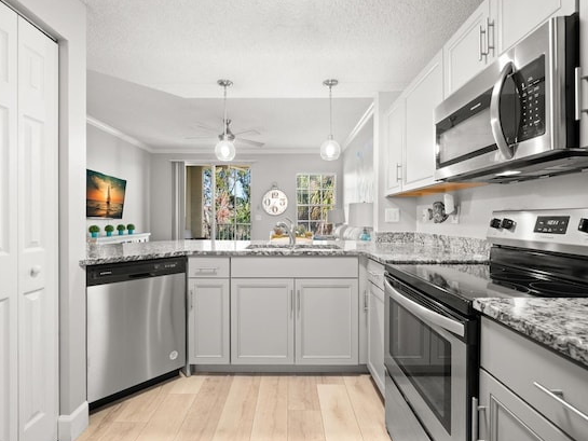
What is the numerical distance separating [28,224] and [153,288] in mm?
914

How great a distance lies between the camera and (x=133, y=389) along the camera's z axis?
239 cm

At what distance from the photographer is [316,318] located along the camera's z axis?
2.71 m

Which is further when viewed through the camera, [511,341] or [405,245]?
[405,245]

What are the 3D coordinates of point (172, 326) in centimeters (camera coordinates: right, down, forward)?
(-83, 72, 255)

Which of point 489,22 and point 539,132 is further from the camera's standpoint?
point 489,22

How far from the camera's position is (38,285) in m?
1.72

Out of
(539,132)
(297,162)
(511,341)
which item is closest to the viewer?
(511,341)

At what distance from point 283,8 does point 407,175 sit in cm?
137

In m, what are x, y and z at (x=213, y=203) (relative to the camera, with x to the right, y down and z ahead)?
(-1.71, -0.37, 7.96)

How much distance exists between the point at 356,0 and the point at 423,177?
1116mm

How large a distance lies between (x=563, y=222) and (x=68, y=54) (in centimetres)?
242

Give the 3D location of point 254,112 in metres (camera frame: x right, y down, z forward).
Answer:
(-0.54, -1.44, 5.05)

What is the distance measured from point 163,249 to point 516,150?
221 centimetres

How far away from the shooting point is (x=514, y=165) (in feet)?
4.96

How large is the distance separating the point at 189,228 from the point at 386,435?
6.66 m

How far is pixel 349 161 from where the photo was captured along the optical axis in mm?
7244

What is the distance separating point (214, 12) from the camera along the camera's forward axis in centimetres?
227

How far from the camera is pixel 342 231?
6463 mm

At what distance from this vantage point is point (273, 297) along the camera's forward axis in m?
2.70

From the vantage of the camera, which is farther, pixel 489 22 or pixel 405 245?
pixel 405 245

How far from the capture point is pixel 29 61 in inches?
66.2

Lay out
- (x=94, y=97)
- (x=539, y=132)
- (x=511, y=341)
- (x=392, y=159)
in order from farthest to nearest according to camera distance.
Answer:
(x=94, y=97) > (x=392, y=159) > (x=539, y=132) > (x=511, y=341)
